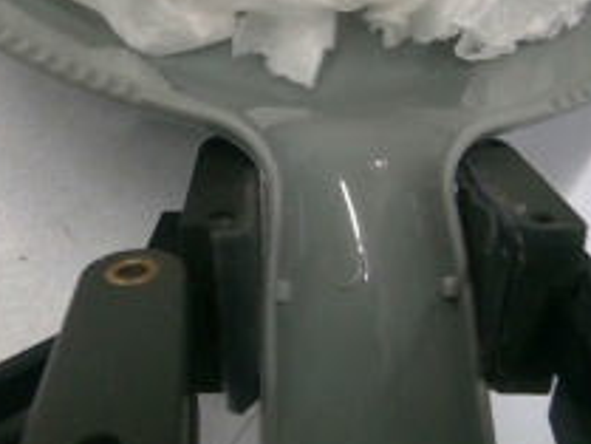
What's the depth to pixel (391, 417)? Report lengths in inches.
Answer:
about 3.2 in
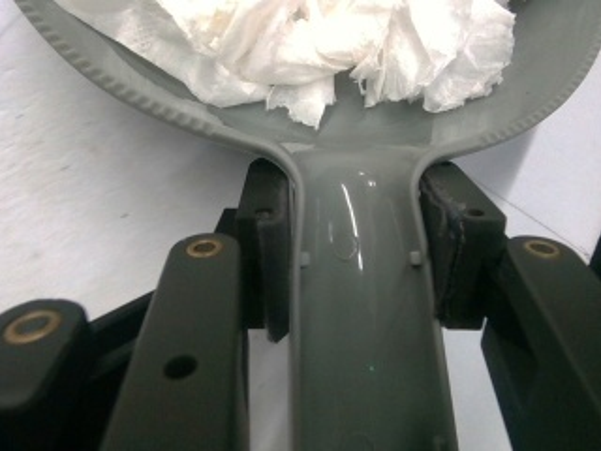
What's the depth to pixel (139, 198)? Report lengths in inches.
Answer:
about 4.8 in
